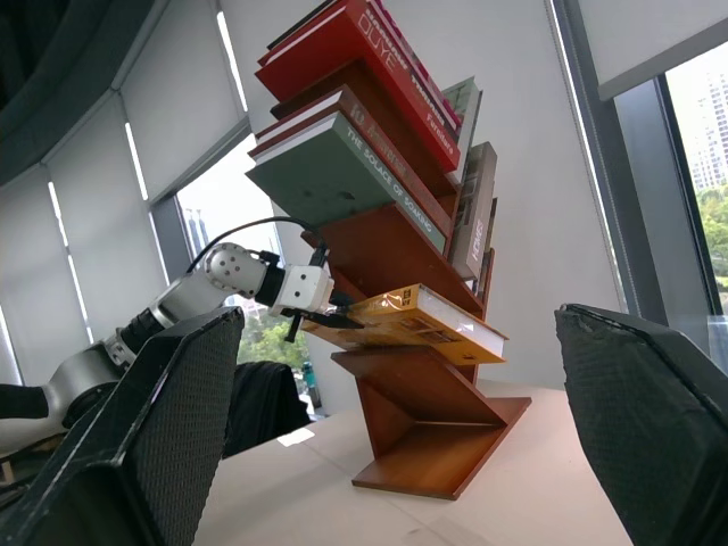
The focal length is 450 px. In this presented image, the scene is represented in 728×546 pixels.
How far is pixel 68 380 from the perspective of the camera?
46.2 cm

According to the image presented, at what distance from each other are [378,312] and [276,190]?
20.2 cm

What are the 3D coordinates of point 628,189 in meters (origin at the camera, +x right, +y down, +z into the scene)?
(0.517, -0.157, 0.843)

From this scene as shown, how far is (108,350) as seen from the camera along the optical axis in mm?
491

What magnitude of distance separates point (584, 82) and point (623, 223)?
0.283 meters

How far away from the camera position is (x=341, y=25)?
1.677ft

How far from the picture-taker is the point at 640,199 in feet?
2.763

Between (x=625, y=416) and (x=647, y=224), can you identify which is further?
(x=647, y=224)

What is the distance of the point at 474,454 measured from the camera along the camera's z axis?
570 millimetres

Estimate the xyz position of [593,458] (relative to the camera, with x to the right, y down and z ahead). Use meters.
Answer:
(0.046, 0.036, 0.085)

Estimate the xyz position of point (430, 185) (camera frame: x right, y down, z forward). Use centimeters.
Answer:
(10.6, -12.3, 64.3)

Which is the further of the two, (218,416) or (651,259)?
(651,259)

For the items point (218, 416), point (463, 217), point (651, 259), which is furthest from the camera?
point (651, 259)

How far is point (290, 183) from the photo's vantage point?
0.546m

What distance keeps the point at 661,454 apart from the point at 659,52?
0.949 metres

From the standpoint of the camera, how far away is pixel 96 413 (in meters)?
0.063

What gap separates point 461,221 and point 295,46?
0.322 m

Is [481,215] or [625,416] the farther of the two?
[481,215]

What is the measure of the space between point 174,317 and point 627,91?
85.8 cm

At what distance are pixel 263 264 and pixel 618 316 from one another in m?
0.465

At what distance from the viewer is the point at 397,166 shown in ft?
1.771

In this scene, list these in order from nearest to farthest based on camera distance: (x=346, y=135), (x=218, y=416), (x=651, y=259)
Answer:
1. (x=218, y=416)
2. (x=346, y=135)
3. (x=651, y=259)

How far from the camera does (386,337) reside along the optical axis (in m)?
0.555
